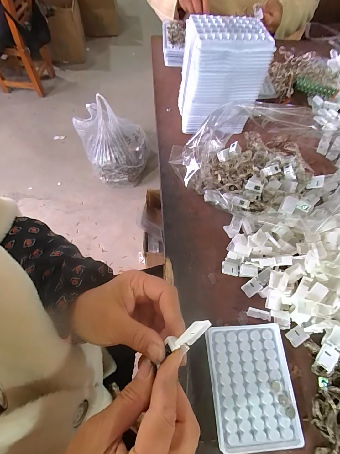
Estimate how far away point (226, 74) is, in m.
0.391
